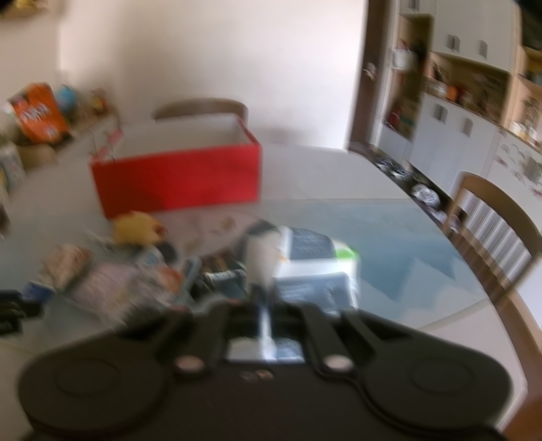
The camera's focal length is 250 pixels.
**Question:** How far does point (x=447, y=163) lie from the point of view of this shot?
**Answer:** 178.0 cm

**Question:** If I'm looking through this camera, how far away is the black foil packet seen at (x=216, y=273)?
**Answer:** 27.5 cm

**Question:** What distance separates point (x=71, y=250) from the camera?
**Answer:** 27.2 cm

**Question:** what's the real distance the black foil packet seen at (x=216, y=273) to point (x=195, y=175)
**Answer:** 18.2 cm

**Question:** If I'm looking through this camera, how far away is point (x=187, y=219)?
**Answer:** 39.8 cm

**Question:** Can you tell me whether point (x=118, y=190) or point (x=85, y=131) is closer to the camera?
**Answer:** Point (x=118, y=190)

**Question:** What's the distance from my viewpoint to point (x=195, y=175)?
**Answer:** 38.3 cm

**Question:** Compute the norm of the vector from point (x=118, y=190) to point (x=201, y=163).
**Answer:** 14.5 cm

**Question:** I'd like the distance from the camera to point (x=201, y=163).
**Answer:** 37.1 cm

